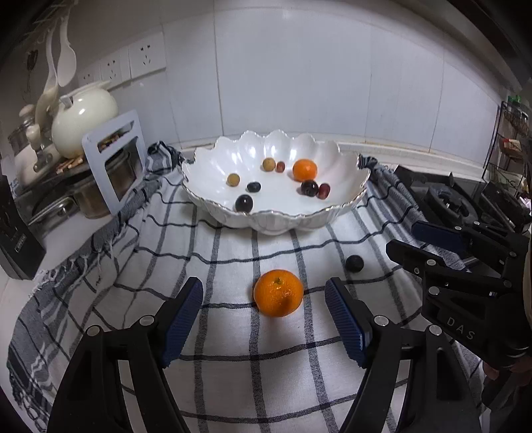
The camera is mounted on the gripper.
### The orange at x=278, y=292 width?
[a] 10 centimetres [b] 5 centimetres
[b] 5 centimetres

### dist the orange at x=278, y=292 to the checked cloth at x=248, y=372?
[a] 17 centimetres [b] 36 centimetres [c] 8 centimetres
[c] 8 centimetres

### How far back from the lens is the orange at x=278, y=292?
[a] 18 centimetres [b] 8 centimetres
[a] 18 centimetres

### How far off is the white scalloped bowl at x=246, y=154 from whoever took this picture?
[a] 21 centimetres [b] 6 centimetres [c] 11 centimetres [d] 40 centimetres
[d] 40 centimetres

